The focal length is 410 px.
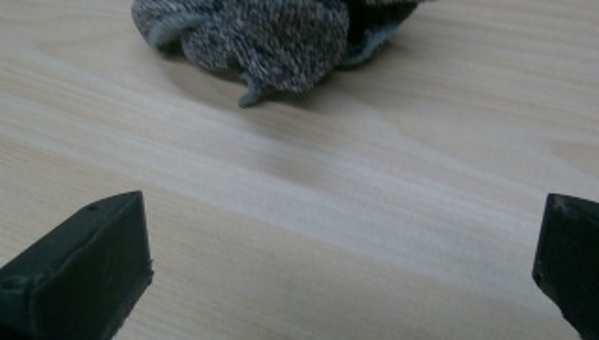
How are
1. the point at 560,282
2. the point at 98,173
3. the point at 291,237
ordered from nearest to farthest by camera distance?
the point at 560,282
the point at 291,237
the point at 98,173

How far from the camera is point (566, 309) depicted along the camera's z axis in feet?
0.262

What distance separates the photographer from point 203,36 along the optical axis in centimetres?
16.5

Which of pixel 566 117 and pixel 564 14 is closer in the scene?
pixel 566 117

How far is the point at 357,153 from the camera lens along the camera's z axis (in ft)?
0.525

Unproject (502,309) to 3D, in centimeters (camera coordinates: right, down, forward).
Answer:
(6.4, 4.4, 12.6)

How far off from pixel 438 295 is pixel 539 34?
132mm

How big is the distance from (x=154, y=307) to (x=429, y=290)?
3.58 inches

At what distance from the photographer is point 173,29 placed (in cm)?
16.9

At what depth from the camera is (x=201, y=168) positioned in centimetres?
16.3

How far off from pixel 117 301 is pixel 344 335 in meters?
0.076

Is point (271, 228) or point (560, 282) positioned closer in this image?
point (560, 282)

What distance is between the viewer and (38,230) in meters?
0.155

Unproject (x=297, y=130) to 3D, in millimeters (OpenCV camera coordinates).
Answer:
(-1, -16, 168)

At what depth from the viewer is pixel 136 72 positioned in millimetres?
195

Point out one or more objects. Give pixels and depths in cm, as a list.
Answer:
- grey cloth [290, 10]: 12.9 cm

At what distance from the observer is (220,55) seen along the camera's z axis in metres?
0.170

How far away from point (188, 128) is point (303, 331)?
0.096 m
